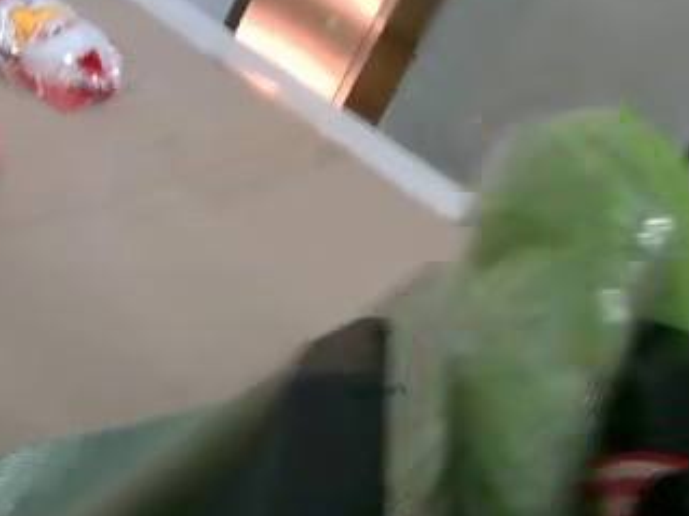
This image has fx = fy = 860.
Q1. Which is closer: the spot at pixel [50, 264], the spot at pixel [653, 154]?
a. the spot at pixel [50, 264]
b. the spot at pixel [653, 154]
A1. b. the spot at pixel [653, 154]

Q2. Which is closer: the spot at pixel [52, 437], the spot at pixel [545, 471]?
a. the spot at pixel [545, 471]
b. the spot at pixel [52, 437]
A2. a. the spot at pixel [545, 471]

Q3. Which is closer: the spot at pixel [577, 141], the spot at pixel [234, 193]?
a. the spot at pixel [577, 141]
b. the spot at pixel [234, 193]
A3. a. the spot at pixel [577, 141]

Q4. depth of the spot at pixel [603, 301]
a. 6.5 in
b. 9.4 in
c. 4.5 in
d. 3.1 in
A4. d. 3.1 in

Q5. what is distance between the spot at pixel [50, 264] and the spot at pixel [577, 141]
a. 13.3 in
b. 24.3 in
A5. a. 13.3 in

